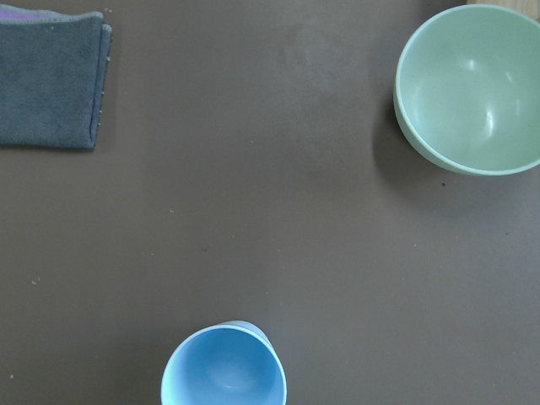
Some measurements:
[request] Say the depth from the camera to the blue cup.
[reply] 317 mm
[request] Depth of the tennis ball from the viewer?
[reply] The camera can't see the tennis ball from here.
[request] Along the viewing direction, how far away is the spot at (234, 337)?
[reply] 319 mm
